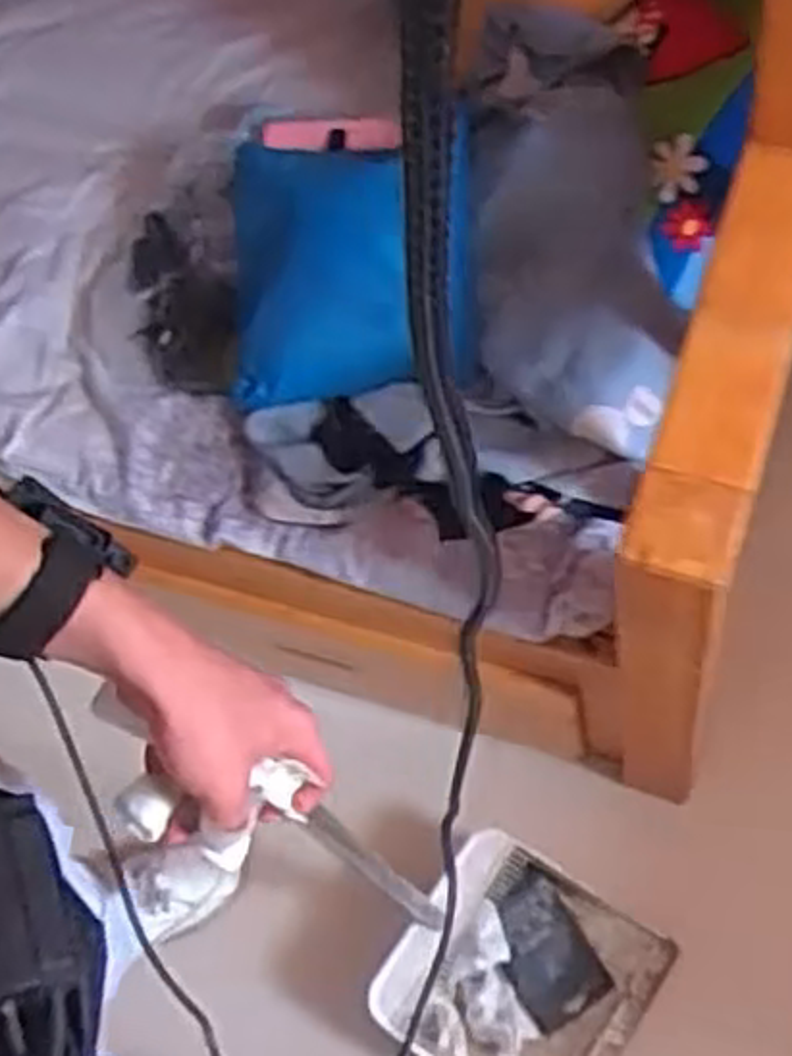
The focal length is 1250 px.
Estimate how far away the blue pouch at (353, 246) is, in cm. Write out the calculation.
Endpoints: (262, 131), (262, 409)
Physical span ≈ 24.7 cm
Span in pixels = 409 − 131 = 278 px
Distance from the camera = focal length × physical span / span in pixels = 1250 × 24.7 / 278 = 111.1 cm
